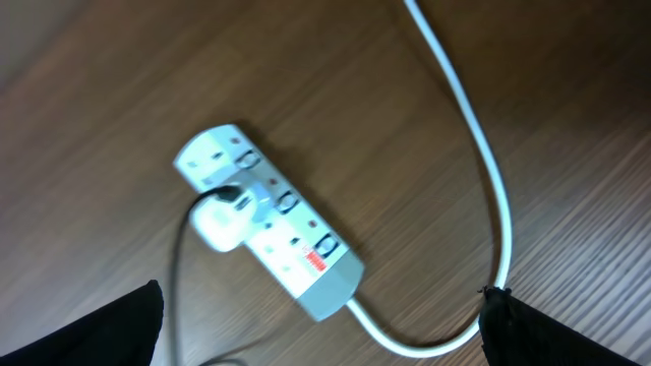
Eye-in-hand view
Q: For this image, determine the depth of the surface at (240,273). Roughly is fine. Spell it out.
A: thirteen inches
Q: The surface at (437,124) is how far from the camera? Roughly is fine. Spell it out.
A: thirteen inches
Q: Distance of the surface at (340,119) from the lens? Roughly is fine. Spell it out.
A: thirteen inches
